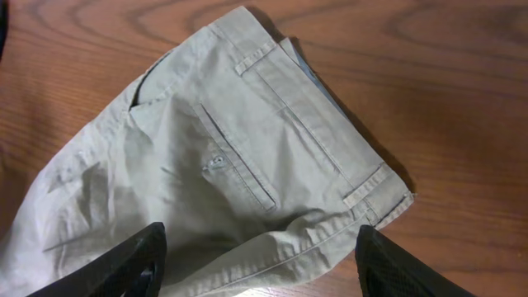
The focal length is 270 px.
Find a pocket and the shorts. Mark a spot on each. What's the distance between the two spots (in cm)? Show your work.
Pocket: at (257, 185), depth ≈ 25.7 cm
Shorts: at (223, 153), depth ≈ 26.8 cm
Offset across the image ≈ 4.6 cm
Depth offset = 26.8 - 25.7 = 1.1 cm
Total distance = √(offset across the image² + depth offset²) = √(4.6² + 1.1²) = 4.7 cm
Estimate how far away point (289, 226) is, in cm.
24.9
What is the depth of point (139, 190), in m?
0.278
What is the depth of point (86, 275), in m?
0.061
